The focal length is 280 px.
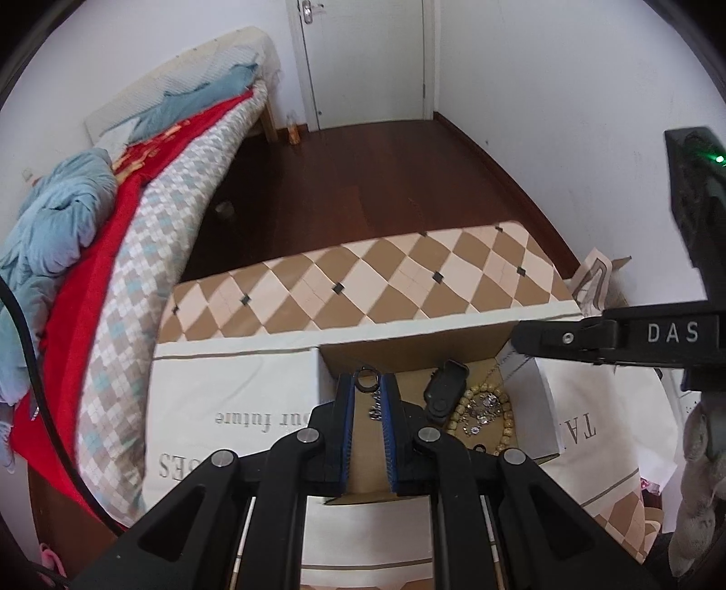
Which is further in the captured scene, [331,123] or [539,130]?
[331,123]

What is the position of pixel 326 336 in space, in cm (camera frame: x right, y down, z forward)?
(-4.1, 3.0, 29.7)

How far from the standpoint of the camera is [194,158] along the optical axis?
619 millimetres

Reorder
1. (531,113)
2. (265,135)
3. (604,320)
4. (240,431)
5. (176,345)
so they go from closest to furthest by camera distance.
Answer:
(604,320)
(240,431)
(176,345)
(531,113)
(265,135)

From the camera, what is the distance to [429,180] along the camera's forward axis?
4.018 ft

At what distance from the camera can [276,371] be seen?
0.278 m

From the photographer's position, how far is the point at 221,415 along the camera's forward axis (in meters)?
0.252

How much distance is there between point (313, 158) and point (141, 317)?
1412mm

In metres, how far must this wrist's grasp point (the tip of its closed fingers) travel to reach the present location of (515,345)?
0.086

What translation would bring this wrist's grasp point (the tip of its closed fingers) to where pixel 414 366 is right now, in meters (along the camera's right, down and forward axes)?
(0.048, 0.021, 0.129)

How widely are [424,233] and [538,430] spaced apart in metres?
0.288

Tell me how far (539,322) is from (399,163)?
144.4 cm

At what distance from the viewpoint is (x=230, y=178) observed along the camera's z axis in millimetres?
1421

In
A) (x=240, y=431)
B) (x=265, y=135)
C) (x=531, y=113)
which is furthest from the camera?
(x=265, y=135)

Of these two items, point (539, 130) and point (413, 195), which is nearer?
point (539, 130)

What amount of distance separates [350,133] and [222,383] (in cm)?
186.0

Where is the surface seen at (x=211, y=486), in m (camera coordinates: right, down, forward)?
(-0.040, 0.046, 0.053)

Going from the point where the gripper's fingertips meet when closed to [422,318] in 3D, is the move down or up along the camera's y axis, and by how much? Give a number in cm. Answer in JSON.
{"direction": "up", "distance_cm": 2.4}

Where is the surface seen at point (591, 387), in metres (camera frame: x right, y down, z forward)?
(0.262, 0.092, 0.232)

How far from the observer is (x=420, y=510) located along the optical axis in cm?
19.3

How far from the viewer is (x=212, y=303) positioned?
33.3 centimetres

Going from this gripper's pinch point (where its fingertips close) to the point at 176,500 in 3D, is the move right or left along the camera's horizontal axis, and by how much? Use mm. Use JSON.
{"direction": "left", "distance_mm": 48}

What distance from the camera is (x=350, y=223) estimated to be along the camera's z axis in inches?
42.17

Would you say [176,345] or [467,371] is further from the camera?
[176,345]

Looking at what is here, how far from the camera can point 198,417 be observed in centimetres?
25.0

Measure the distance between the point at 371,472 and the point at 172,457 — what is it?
22.1cm

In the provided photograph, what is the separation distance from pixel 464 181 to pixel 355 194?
55.4 cm
